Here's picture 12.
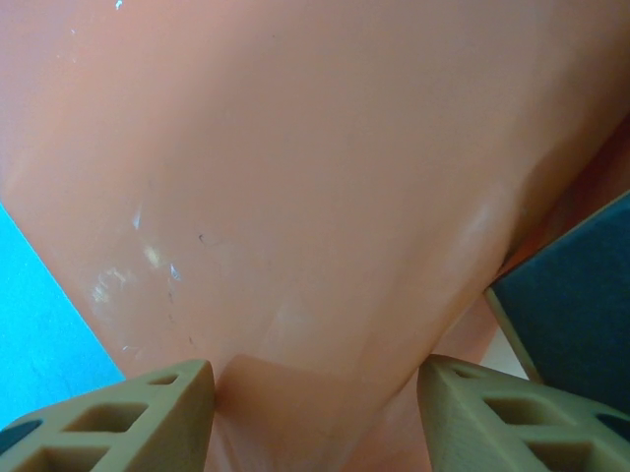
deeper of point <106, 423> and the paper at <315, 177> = The paper at <315, 177>
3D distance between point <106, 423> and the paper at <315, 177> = 6.9cm
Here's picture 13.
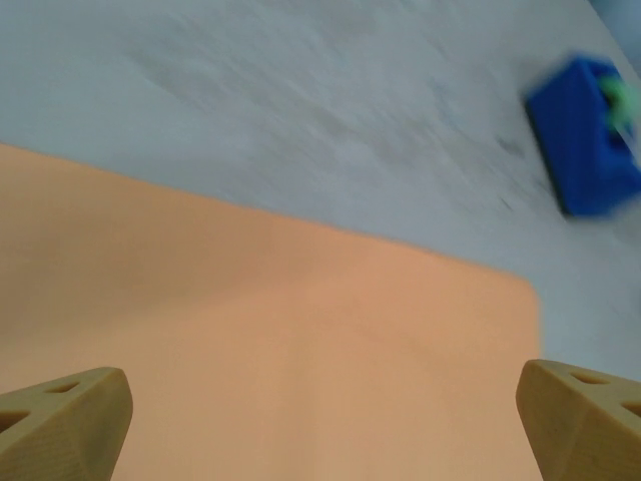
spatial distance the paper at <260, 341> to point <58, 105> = 20.6cm
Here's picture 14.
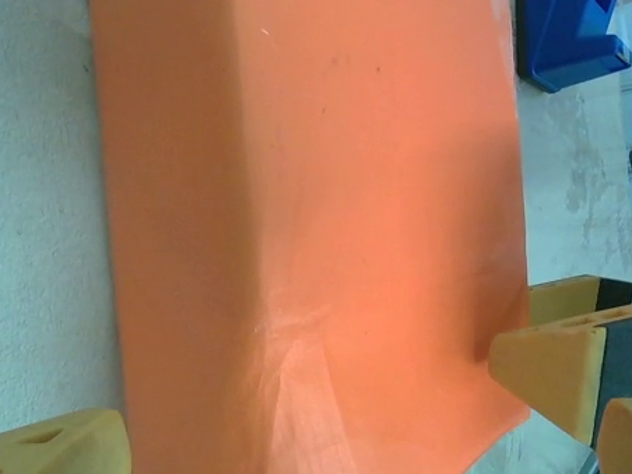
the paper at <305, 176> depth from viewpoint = 14.0cm
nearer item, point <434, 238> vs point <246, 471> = Point <246, 471>
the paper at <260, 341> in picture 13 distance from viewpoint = 24.5cm
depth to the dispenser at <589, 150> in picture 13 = 36.2cm
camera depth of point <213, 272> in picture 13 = 25.1cm
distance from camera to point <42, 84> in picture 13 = 25.9cm
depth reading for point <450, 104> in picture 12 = 8.6cm
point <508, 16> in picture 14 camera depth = 21.8cm
